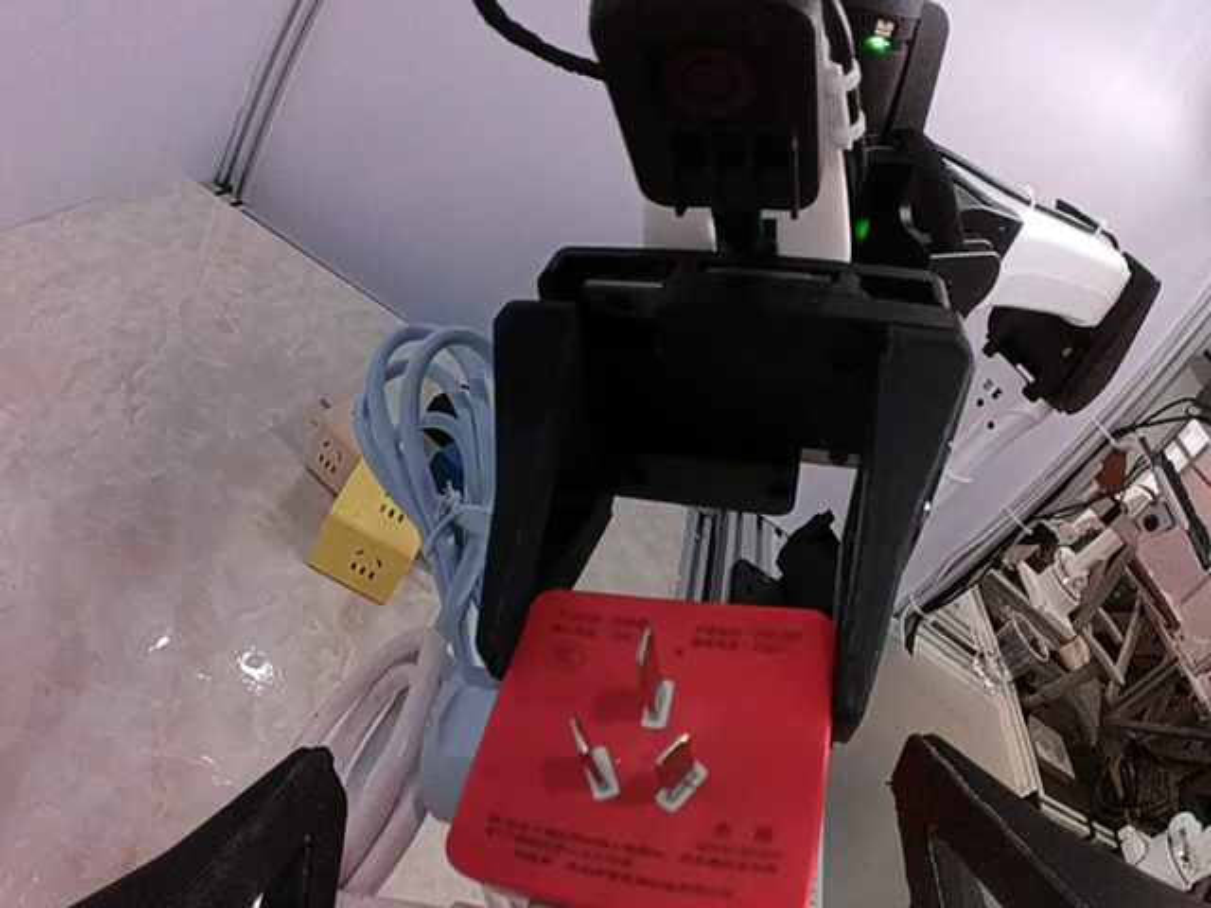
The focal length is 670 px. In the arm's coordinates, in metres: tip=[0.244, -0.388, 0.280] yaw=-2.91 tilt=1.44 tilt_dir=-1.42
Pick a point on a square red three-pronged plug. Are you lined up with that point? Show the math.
Square red three-pronged plug: pixel (642, 768)
Going straight down, the gripper lands at: (615, 786)
Offset right in the picture ~ 0.003 m
Offset up in the picture ~ 0.002 m
Picture right, in the arm's axes = (cos(yaw), sin(yaw)) = (cos(-2.91), sin(-2.91)) = (-0.973, -0.230)
Picture up, in the arm's axes = (-sin(yaw), cos(yaw)) = (0.230, -0.973)
Move = offset right * picture right + offset up * picture up = 0.003 * (-0.973, -0.230) + 0.002 * (0.230, -0.973) = (-0.002, -0.003) m
Target = tip + move = (0.244, -0.388) + (-0.002, -0.003) = (0.242, -0.391) m
Length of the move = sqrt((-0.002)**2 + (-0.003)**2) = 0.004 m
Lined up (within 0.02 m)? 0.004 < 0.02, so yes
